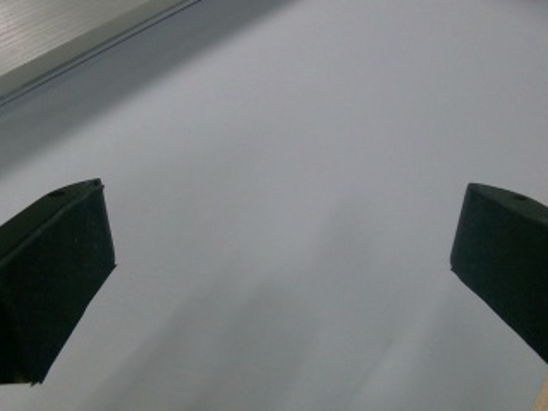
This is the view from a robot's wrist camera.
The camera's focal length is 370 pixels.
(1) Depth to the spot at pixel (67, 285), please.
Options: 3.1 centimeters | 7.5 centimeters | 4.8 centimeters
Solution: 7.5 centimeters
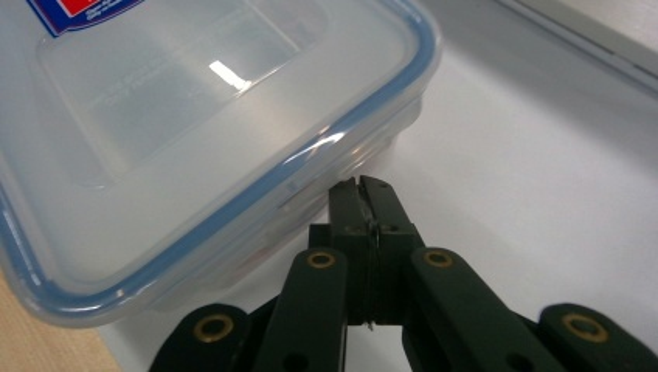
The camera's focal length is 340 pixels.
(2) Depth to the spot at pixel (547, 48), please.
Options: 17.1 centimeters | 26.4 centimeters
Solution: 17.1 centimeters
